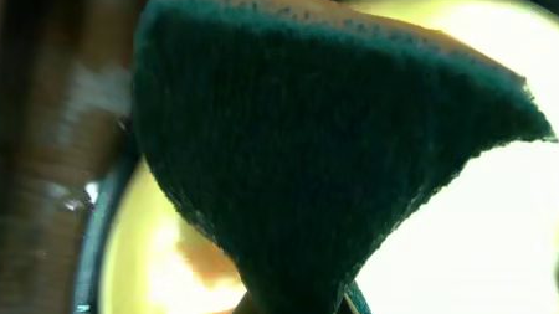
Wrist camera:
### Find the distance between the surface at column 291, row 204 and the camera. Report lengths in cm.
Roughly 6.7cm.

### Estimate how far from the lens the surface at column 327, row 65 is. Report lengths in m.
Roughly 0.060m.

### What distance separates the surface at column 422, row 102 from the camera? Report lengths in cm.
Roughly 6.1cm.

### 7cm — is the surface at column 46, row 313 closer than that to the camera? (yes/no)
No.

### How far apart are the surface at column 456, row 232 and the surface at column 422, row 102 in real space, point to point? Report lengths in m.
Roughly 0.118m.

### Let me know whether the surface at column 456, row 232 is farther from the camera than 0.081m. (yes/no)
Yes.

